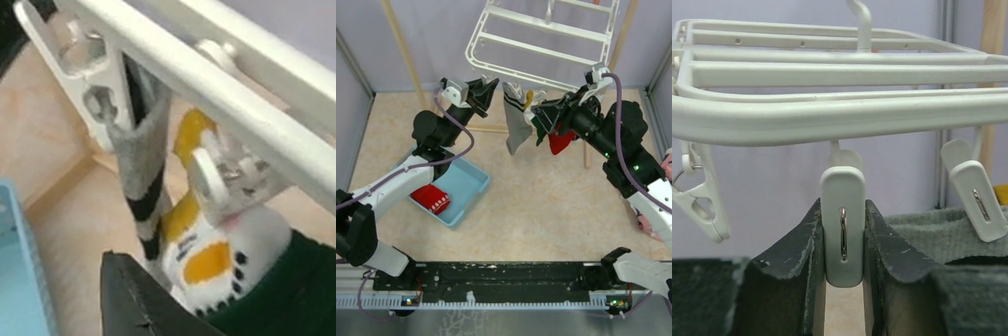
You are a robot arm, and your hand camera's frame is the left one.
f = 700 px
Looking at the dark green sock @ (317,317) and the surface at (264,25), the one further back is the surface at (264,25).
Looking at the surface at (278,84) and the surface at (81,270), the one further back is the surface at (81,270).
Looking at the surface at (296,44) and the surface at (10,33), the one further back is the surface at (296,44).
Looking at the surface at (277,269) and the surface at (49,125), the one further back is the surface at (49,125).
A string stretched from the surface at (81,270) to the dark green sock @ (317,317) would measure 17 inches.
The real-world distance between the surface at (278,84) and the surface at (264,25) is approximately 26 inches.
